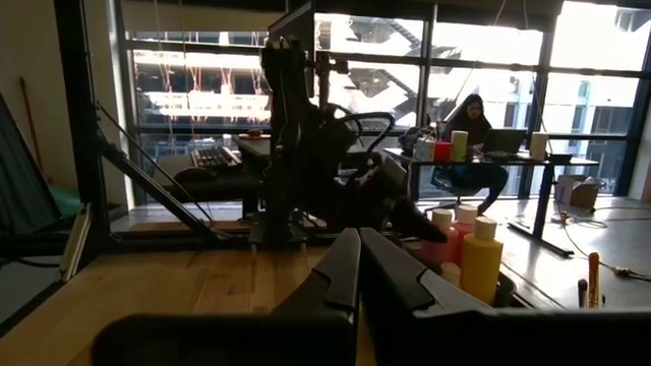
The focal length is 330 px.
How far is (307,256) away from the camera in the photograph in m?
0.688

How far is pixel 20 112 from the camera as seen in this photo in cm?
306.8

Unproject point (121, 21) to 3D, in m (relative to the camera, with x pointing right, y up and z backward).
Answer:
(-2.041, 1.559, -3.154)

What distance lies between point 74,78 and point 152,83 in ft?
10.379

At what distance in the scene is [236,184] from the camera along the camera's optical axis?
1.019m

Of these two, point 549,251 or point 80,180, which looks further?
point 549,251

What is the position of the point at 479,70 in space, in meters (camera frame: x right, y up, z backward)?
(1.664, 1.263, -3.690)

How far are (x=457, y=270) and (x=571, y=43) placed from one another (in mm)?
4633

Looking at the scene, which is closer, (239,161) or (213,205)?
(213,205)

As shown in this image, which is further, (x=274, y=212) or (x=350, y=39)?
(x=350, y=39)

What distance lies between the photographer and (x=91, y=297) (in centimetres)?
51.4

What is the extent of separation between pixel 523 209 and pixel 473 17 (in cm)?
219.5

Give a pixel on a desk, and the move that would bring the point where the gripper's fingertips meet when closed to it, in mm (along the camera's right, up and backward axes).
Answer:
(519, 160), offset (1420, 190, -2390)

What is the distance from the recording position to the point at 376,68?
3.542 m

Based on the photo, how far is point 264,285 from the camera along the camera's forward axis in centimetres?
57.3

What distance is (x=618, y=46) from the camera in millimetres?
3899

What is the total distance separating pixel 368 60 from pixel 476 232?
3376 millimetres

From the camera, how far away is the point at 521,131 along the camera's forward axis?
2.652 meters
